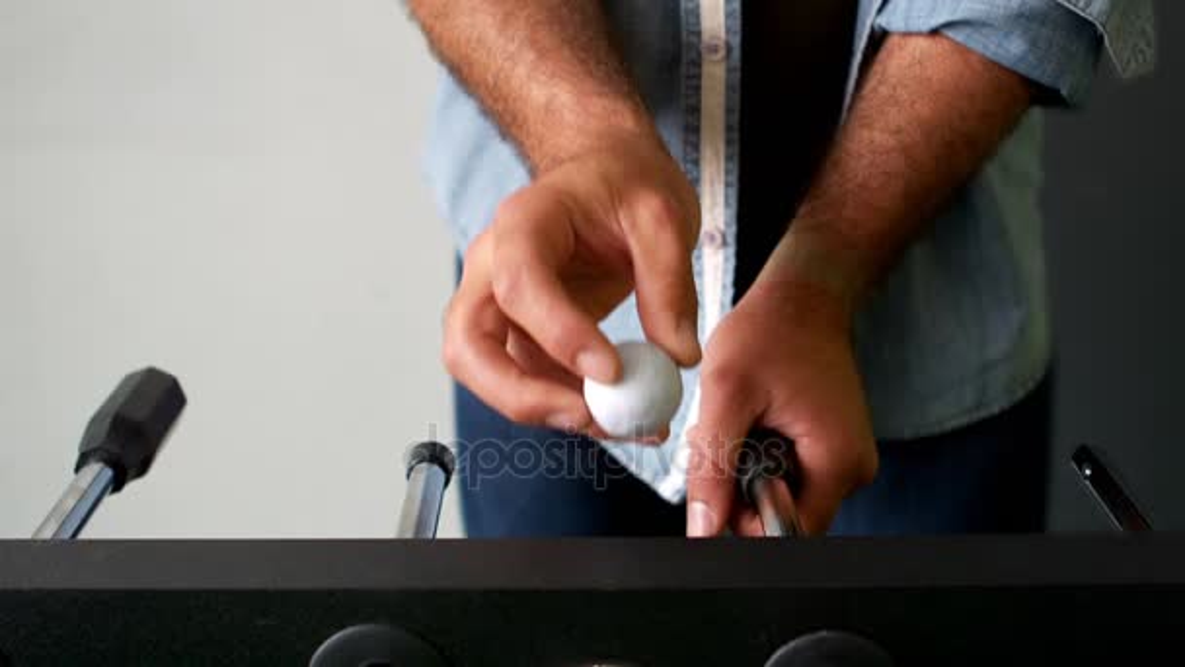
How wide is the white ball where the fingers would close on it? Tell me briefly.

I'd estimate 1.3 inches.

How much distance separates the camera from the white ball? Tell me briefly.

22.3 inches from the camera.

